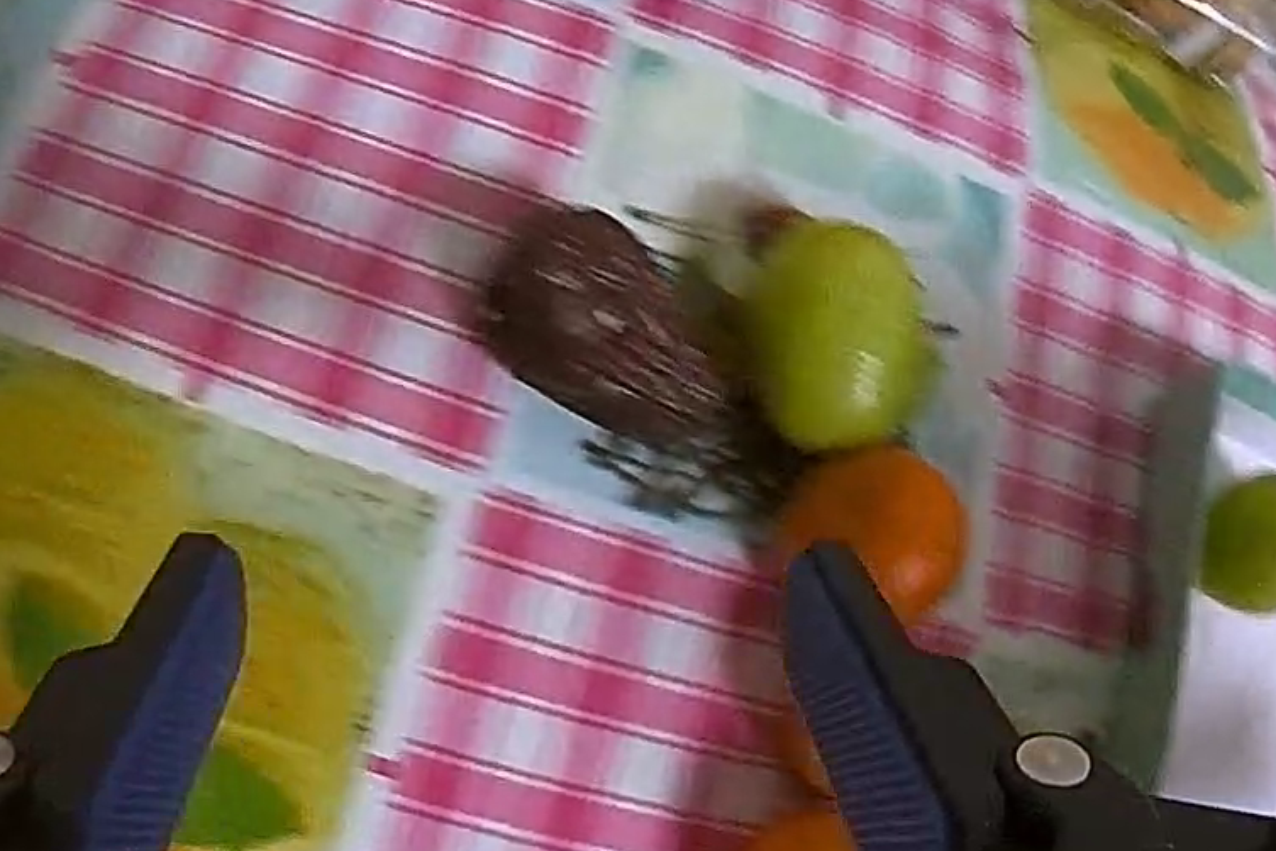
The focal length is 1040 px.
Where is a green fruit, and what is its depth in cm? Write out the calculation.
Position in the image: (831, 328)
Opposite edges: (810, 218), (862, 446)
Size in pixels = √((862 − 810)² + (446 − 218)²) = 234 px
Actual size ≈ 4.9 cm
Distance from the camera = focal length × actual size ÷ size in pixels = 1040 × 4.9 ÷ 234 = 21.8 cm
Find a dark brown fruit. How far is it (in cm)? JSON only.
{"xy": [593, 328], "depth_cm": 19.8}
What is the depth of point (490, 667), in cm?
19.2
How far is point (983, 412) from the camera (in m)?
0.24
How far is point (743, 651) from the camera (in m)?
0.20
